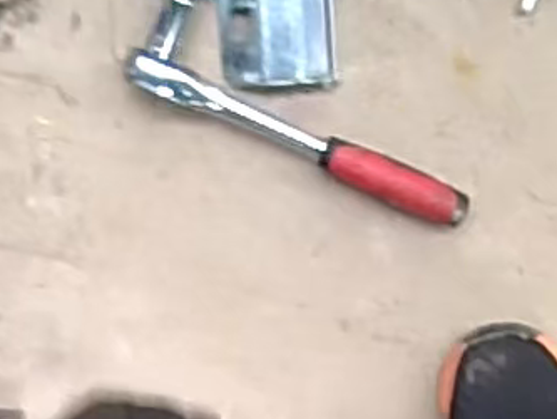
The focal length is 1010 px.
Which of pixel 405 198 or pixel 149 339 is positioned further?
pixel 149 339

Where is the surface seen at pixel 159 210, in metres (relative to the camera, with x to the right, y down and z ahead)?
(-0.083, 0.000, 0.712)

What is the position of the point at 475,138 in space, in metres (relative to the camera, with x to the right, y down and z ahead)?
(0.133, -0.048, 0.678)

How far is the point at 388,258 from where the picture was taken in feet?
2.30

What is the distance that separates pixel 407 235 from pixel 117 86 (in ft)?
0.74

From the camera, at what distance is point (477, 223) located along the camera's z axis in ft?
2.25

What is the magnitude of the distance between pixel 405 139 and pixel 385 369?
6.43 inches

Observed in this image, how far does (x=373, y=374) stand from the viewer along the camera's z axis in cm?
71.9

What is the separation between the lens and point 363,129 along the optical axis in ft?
2.26

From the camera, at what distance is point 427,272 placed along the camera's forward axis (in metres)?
0.70

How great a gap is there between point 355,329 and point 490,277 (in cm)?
10.2

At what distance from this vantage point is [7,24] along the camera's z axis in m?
0.71

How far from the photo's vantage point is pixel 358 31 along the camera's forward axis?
67.8 cm

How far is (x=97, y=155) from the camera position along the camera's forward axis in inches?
28.19

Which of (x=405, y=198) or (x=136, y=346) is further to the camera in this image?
(x=136, y=346)

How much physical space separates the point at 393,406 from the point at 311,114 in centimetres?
21.6

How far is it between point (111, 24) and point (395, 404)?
333mm

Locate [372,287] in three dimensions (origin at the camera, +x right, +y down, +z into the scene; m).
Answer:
(0.065, 0.054, 0.706)

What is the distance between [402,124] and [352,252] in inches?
3.71

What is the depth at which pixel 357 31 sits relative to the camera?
0.68 metres
